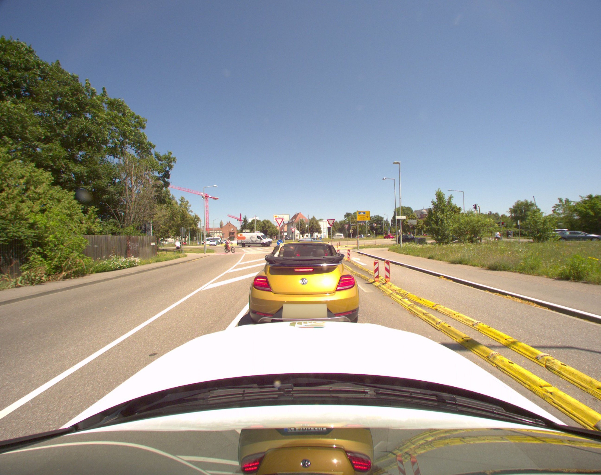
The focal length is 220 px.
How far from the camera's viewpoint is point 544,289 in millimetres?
5619

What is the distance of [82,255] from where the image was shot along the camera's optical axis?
1055cm

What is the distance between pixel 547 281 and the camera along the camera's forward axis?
630cm

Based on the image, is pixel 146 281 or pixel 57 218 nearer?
pixel 146 281

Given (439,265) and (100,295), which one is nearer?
(100,295)

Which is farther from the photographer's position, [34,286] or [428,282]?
[34,286]

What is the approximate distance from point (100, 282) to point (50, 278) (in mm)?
1782

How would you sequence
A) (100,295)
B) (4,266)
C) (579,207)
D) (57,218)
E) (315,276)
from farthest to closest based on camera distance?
(579,207) > (57,218) > (4,266) > (100,295) > (315,276)

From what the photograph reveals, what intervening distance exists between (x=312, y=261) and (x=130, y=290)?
23.6 feet

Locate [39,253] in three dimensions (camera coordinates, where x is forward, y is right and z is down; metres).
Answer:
(9.72, -11.44, 0.74)

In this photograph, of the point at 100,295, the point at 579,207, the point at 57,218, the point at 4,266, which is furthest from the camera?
the point at 579,207

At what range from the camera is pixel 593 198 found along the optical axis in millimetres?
41698

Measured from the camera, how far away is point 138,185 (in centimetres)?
1699

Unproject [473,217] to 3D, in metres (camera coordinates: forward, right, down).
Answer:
(22.09, 16.56, -1.78)

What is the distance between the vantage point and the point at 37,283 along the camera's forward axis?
9003 millimetres

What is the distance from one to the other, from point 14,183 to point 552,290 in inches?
830

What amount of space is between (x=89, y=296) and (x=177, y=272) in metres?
4.97

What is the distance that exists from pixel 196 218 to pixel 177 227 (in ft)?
10.7

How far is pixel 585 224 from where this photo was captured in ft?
151

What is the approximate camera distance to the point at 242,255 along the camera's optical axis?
2256 centimetres

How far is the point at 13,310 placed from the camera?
563 cm

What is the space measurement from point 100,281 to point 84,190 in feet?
36.2

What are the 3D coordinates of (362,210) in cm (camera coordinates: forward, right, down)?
(2564, 663, -285)
